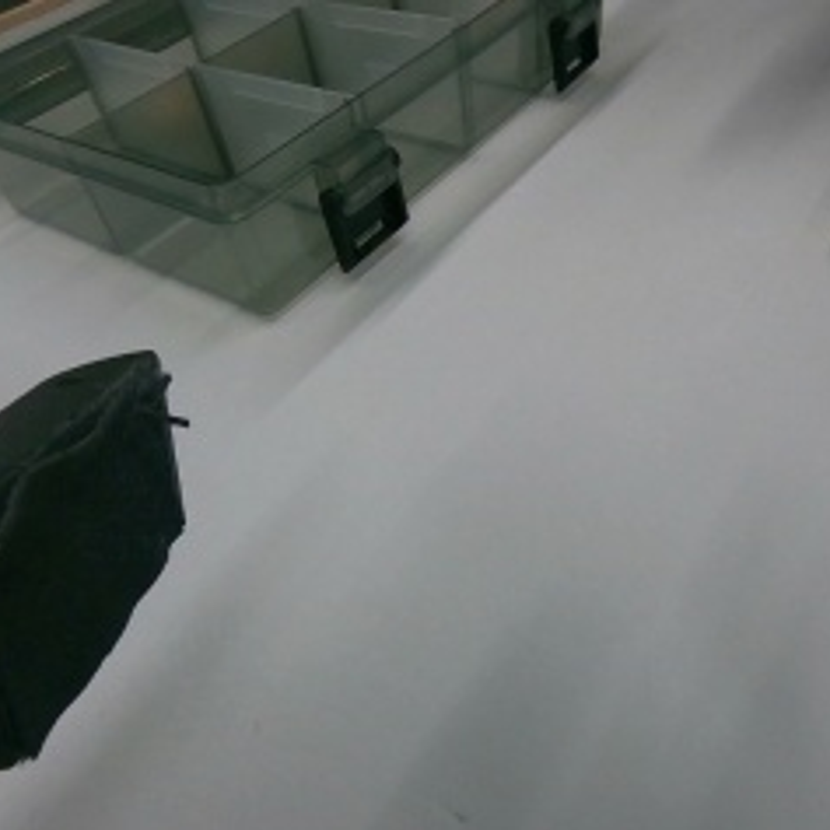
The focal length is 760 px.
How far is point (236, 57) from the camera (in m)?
0.238
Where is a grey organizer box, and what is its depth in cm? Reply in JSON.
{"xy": [218, 131], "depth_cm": 23.7}
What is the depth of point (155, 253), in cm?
22.0
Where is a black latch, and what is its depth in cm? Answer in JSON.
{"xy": [362, 194], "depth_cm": 20.3}
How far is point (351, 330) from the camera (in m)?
0.202
